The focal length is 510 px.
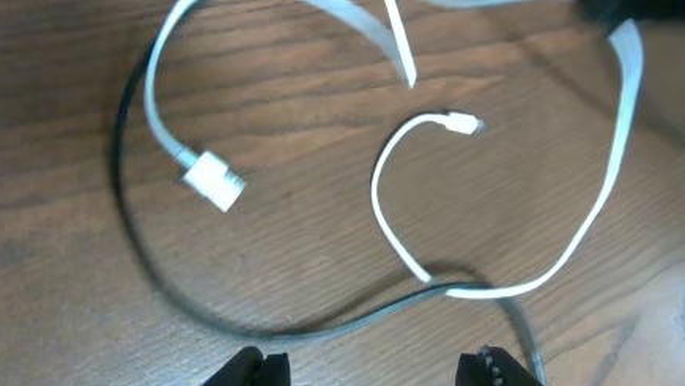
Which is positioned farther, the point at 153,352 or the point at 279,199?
the point at 279,199

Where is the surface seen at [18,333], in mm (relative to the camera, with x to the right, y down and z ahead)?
(-132, 57, 215)

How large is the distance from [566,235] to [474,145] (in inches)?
3.38

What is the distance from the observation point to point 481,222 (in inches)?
11.81

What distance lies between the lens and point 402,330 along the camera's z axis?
27.2cm

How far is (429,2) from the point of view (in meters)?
0.313

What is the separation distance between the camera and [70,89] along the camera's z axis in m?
0.236

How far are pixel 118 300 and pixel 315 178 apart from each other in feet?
0.353

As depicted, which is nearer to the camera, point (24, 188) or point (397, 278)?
point (24, 188)

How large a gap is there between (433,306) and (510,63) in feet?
0.542

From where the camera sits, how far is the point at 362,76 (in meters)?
0.288

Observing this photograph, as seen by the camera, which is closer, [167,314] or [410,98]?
[167,314]

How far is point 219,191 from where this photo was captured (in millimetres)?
251

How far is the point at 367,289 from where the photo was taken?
10.59 inches

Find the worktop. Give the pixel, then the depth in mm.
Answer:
[8,369], 211 mm

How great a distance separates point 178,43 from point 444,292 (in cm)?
19.1

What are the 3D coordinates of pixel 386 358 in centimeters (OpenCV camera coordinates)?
(2.3, 8.7, 26.6)

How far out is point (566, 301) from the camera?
31.2 centimetres
